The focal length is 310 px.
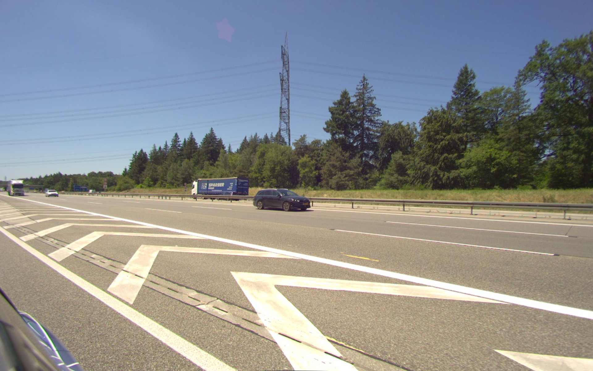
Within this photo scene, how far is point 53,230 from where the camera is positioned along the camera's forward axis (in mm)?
13150

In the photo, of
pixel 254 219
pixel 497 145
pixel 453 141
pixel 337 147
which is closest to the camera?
pixel 254 219

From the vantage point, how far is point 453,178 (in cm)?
5623

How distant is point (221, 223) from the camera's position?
579 inches

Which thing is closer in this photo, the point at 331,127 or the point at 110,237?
the point at 110,237

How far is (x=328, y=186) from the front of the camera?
76.4m

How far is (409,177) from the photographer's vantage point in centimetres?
6441

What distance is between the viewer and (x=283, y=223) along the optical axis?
48.0 feet

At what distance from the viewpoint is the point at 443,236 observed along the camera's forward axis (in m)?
9.87

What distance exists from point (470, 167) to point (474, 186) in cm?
562

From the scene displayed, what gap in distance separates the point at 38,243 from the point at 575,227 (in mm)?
18816

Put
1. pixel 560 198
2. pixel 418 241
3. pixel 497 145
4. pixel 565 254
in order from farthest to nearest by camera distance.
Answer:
pixel 497 145, pixel 560 198, pixel 418 241, pixel 565 254

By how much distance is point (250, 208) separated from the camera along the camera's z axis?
22.5 metres

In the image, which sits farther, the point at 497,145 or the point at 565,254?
the point at 497,145

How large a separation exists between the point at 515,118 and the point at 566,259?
55.3m

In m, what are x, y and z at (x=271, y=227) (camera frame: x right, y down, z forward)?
(-0.84, 1.75, 13.05)

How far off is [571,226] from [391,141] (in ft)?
219

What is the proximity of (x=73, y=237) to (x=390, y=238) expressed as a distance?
10682mm

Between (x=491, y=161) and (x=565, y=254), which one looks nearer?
(x=565, y=254)

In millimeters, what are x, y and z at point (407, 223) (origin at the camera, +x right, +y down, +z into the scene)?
(5142, 1683, 13738)

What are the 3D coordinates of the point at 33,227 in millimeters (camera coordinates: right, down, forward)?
(-12449, 1984, 14819)

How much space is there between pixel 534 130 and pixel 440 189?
17113 mm

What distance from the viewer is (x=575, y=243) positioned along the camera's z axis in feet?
27.2
